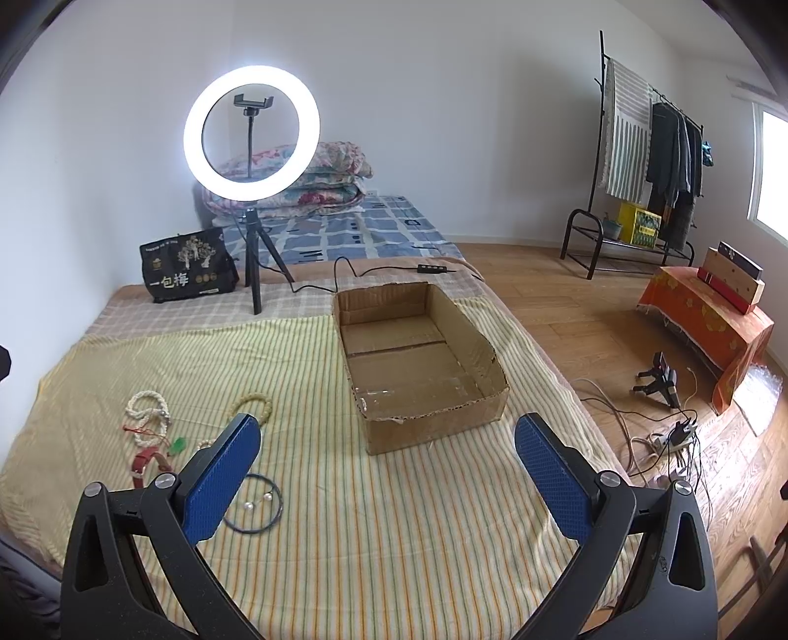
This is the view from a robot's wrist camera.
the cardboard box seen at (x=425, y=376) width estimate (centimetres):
18.9
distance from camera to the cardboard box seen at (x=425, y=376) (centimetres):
40.1
